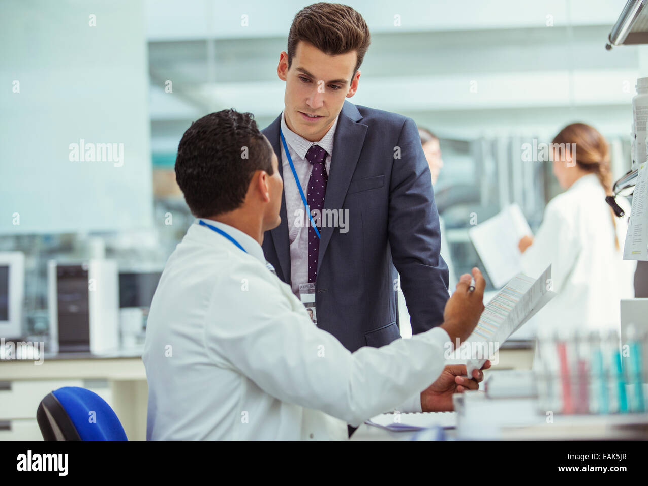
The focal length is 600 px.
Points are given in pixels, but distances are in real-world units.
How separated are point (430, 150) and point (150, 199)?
1.68m

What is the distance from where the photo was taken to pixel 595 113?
12.1 feet

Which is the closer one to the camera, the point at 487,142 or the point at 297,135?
the point at 297,135

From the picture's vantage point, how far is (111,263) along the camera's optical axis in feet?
10.7

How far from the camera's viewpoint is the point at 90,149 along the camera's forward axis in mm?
3507

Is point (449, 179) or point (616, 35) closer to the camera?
point (616, 35)

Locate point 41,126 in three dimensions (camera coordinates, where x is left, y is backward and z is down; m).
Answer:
(1.64, -3.48, -0.68)

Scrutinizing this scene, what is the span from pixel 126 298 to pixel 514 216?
236 centimetres

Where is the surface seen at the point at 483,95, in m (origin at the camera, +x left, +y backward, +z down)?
(-0.98, -3.71, -0.91)

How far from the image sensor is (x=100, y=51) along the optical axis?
138 inches

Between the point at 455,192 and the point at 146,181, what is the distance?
1.88 metres

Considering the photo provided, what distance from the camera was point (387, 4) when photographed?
373cm

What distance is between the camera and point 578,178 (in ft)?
9.70

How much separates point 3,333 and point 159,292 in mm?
2611

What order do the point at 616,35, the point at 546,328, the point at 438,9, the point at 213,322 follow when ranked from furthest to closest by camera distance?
the point at 438,9 > the point at 546,328 > the point at 616,35 > the point at 213,322

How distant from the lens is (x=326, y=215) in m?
1.53

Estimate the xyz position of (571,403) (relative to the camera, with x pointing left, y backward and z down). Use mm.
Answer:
(-366, -889, 238)

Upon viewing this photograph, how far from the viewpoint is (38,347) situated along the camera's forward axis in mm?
3121

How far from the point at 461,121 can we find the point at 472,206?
0.53 m

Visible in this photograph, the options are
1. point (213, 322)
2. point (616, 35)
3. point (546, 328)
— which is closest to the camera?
point (213, 322)

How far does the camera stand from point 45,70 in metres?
3.52

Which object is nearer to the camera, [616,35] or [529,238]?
[616,35]

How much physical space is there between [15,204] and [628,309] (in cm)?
330
